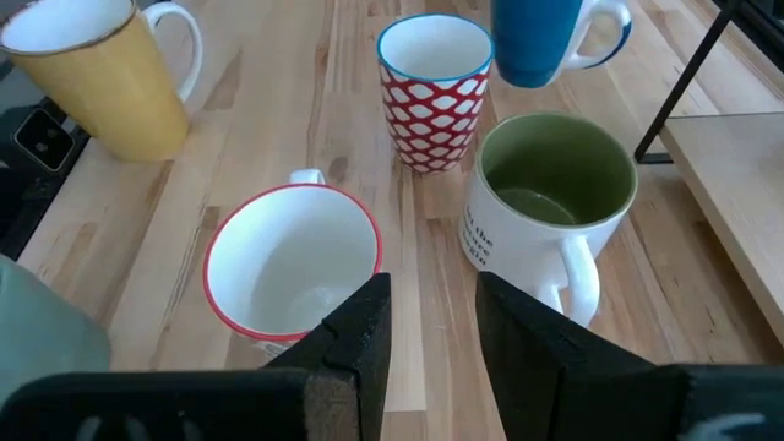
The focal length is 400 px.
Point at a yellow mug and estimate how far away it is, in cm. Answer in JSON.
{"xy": [104, 80], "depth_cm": 29.4}
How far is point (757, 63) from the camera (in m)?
0.437
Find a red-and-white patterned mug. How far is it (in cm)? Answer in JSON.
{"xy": [431, 92], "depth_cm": 26.6}
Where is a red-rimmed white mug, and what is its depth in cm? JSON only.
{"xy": [294, 263], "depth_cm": 25.4}
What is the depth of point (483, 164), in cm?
26.1
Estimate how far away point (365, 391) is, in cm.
6.5
